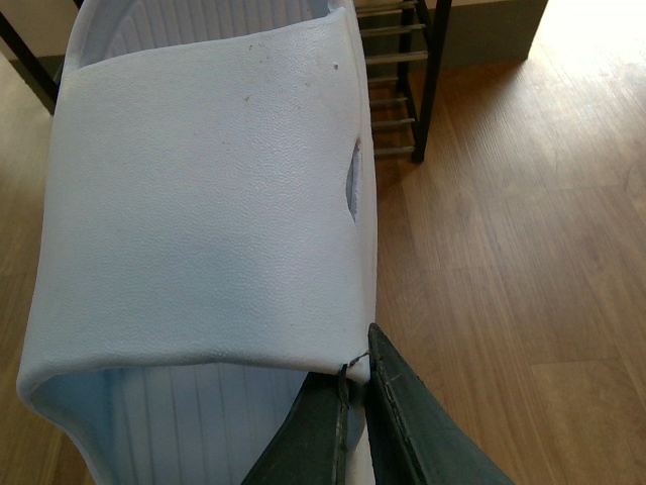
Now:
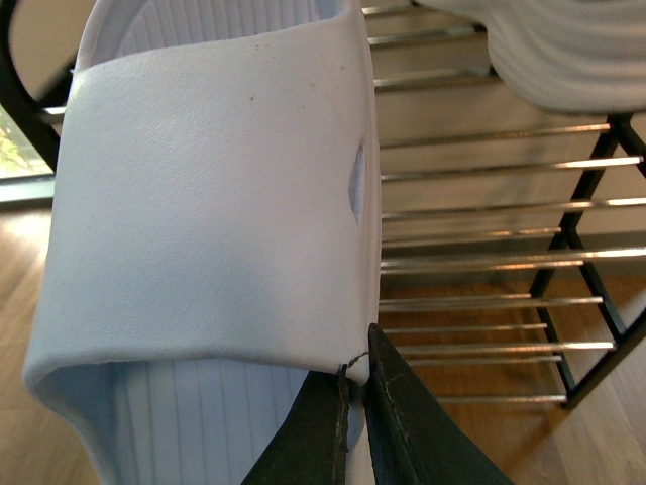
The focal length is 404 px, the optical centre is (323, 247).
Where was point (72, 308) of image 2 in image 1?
moved
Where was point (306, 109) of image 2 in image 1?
moved
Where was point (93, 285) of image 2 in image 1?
moved
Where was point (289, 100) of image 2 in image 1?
moved
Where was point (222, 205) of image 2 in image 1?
moved
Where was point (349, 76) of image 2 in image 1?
moved
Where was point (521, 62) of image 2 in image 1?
out of view
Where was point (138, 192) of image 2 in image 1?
moved
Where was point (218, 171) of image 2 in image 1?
moved
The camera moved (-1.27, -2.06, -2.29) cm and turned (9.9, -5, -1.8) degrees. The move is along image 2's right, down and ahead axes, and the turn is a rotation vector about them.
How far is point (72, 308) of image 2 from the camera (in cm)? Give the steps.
Match in image 1: it moved, so can't triangulate
Depth ≈ 7.9 cm
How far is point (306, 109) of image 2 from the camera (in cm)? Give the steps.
Match in image 1: it moved, so can't triangulate
Depth ≈ 9.2 cm
